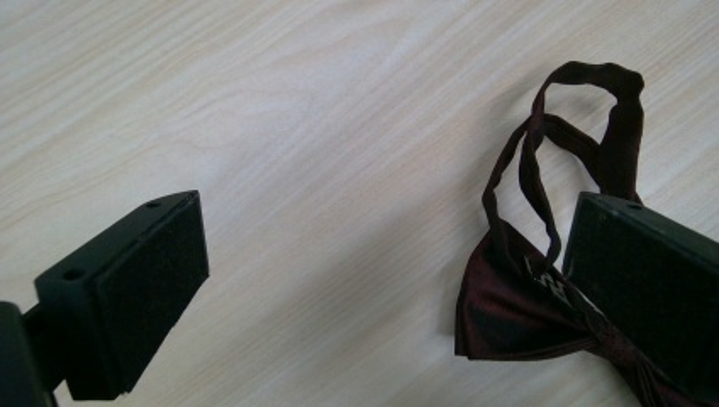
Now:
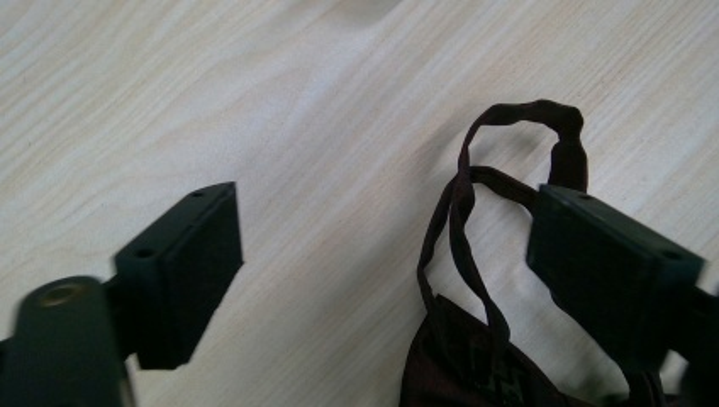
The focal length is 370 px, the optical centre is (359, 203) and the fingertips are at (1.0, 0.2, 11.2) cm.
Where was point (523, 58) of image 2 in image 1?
[592, 35]
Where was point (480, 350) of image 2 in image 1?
[536, 261]
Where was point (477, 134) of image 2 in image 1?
[548, 89]
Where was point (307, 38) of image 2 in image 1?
out of view
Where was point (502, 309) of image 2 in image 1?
[563, 233]
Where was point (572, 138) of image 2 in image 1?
[631, 98]
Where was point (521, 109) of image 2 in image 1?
[591, 69]
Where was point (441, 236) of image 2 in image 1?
[510, 165]
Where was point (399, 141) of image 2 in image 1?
[477, 90]
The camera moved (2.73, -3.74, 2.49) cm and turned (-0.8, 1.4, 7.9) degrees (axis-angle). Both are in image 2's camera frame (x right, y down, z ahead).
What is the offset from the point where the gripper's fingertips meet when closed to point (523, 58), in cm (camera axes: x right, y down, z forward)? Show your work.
Match in image 1: (592, 35)
Lens distortion: small
Without the rotation = (592, 35) rotated by (0.8, -1.4, -7.9) degrees = (556, 1)
Disparity in y = 1 - 58 = -57 px
Pixels from centre = 1 - 203 = -202 px
Depth = (focal length * move down - pixels from centre * move ahead) / disparity = (370 * (-3.74) - (-202) * 2.49) / (-57) = (-1383.8 - (-502.98)) / (-57) = -880.82 / (-57) = 15.5 cm
Right of the camera = (x - centre x) * depth / focal length = (523 - 359) * 15.5 / 370 = 6.9 cm
Down from the camera = (y - centre y) * depth / focal length = (58 - 203) * 15.5 / 370 = -6.1 cm
From the fingertips = (right, down, depth) - fingertips = (6.9, -6.1, 15.5) - (1.0, 0.2, 11.2) = (5.9, -6.3, 4.3) cm
Between the fingers? no
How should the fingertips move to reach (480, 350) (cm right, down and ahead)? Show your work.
Match in image 1: (536, 261)
Lens distortion: small
Without the rotation = (536, 261) rotated by (0.8, -1.4, -7.9) degrees = (531, 231)
Disparity in y = 231 - 350 = -119 px
Pixels from centre = 231 - 203 = 28 px
Depth = (focal length * move down - pixels from centre * move ahead) / disparity = (370 * (-3.74) - 28 * 2.49) / (-119) = (-1383.8 - 69.72) / (-119) = -1453.52 / (-119) = 12.2 cm
Right of the camera = (x - centre x) * depth / focal length = (480 - 359) * 12.2 / 370 = 4.0 cm
Down from the camera = (y - centre y) * depth / focal length = (350 - 203) * 12.2 / 370 = 4.8 cm
From the fingertips = (right, down, depth) - fingertips = (4.0, 4.8, 12.2) - (1.0, 0.2, 11.2) = (3.0, 4.6, 1.0) cm
Between the fingers? no
